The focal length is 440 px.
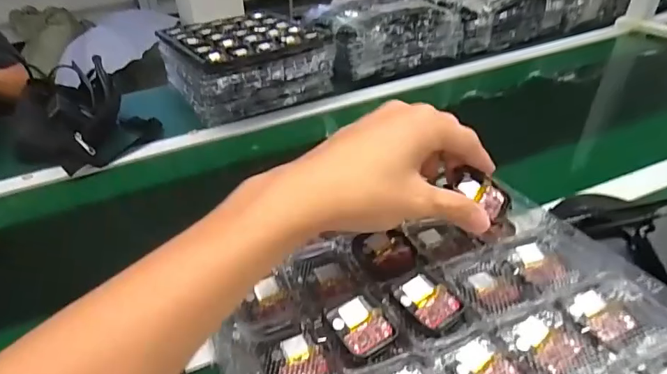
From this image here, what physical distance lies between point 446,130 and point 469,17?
82.1 centimetres

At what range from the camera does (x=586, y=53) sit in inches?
48.61

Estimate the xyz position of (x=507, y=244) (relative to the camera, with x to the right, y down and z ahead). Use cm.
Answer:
(13.0, 4.5, 35.3)

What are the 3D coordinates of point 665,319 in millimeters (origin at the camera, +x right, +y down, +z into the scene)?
(204, 83, 298)

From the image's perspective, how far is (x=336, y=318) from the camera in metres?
0.286

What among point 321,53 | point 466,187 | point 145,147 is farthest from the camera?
point 321,53

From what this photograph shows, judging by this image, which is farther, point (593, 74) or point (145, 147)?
point (593, 74)

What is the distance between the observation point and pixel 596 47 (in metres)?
1.228

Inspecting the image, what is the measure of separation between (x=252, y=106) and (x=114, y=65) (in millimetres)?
2092

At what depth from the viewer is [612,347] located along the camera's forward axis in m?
0.281

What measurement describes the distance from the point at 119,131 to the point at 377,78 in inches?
20.58

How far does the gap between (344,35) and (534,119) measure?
0.762m

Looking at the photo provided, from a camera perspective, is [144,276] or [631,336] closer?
[144,276]

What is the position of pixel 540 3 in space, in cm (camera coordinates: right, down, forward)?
(45.6, -41.0, 109.1)

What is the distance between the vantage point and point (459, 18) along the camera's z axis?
3.254 feet

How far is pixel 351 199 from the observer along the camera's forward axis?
257 millimetres

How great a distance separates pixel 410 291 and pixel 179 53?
0.678 m

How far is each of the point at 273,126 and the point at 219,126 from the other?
4.29 inches

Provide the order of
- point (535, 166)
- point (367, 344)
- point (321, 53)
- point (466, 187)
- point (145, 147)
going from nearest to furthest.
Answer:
point (367, 344) < point (466, 187) < point (145, 147) < point (321, 53) < point (535, 166)

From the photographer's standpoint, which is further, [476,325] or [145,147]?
[145,147]

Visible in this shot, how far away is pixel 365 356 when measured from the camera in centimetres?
27.0

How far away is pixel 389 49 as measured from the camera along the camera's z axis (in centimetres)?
93.2

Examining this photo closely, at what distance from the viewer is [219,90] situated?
749mm
